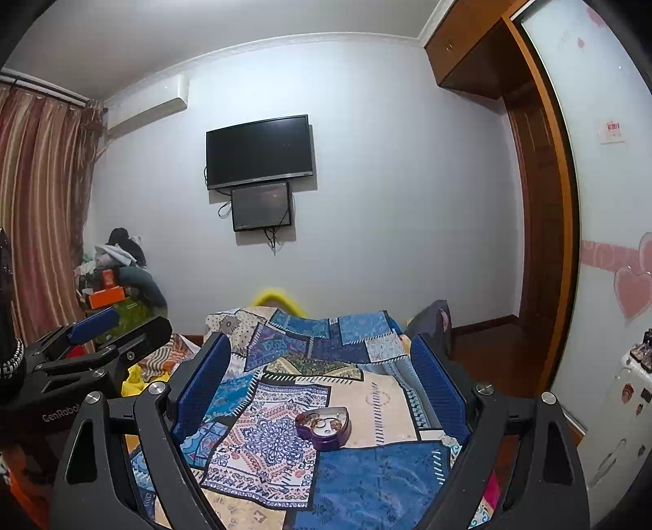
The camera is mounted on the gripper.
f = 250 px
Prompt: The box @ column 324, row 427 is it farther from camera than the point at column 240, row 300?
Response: no

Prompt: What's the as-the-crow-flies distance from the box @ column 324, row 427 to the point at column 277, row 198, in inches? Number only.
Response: 55.0

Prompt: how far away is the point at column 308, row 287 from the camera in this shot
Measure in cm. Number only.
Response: 171.5

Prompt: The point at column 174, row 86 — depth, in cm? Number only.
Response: 132.2

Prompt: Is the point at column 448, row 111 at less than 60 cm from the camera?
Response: no

